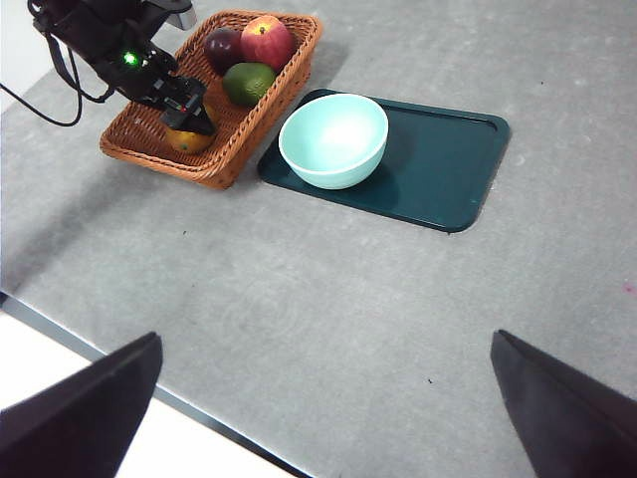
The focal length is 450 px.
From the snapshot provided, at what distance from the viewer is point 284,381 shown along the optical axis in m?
0.406

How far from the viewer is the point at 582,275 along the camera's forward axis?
401mm

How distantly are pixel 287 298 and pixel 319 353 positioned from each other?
0.068 meters

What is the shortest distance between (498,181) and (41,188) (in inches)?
23.51

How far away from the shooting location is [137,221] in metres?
0.554

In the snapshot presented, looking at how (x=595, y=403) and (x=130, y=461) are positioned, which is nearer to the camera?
(x=595, y=403)

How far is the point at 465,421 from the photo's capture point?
35.8 centimetres

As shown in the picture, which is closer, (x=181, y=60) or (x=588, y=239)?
(x=588, y=239)

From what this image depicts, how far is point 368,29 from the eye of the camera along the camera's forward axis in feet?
2.189

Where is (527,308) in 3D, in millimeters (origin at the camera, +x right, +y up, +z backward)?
(176, -62, -396)

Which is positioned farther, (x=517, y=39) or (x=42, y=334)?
(x=517, y=39)

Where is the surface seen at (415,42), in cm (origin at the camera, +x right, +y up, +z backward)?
(12.4, 27.2, -62.8)

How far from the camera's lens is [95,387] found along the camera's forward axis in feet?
0.304

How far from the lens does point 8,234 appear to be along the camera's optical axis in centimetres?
59.0

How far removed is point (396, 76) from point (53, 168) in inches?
19.68

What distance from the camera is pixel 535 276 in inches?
16.13

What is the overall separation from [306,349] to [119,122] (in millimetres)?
380

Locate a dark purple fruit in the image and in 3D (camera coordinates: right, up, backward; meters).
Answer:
(224, 45), at (-0.137, 0.258, -0.604)
